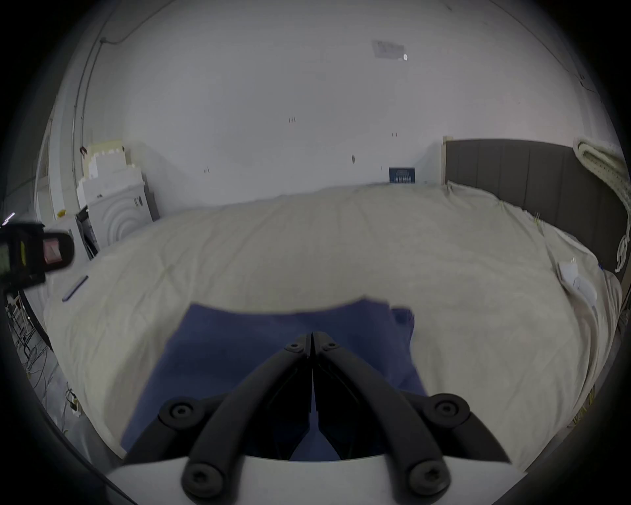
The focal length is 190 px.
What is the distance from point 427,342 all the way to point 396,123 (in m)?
1.197

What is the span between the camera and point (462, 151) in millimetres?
690

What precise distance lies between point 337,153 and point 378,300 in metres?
1.018

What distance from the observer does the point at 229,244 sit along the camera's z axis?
1.390 feet

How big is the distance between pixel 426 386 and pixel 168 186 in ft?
5.708

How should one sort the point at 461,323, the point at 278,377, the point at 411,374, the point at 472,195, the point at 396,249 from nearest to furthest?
the point at 278,377, the point at 411,374, the point at 461,323, the point at 396,249, the point at 472,195

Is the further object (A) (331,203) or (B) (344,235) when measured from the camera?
(A) (331,203)

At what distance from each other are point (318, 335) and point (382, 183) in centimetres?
115.3

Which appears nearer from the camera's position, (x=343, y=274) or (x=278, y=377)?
(x=278, y=377)

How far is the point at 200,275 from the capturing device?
31.0 cm

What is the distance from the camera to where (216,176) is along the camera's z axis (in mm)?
1092

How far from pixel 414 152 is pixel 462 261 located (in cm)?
101.3

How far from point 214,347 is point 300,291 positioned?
0.135m

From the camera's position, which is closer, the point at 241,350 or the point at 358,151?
the point at 241,350

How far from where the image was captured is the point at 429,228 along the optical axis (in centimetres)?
38.6

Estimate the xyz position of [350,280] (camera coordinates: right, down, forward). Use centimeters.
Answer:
(5.0, 4.0, 26.3)

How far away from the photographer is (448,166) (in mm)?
857

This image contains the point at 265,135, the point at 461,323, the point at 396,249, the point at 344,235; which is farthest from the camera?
the point at 265,135

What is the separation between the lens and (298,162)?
3.418 ft

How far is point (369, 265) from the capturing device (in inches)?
11.47

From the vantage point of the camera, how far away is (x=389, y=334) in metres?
0.159

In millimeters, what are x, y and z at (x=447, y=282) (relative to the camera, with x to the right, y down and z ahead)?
(190, 43, 224)

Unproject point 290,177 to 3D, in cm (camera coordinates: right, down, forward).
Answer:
(-15.9, -46.6, 108.2)
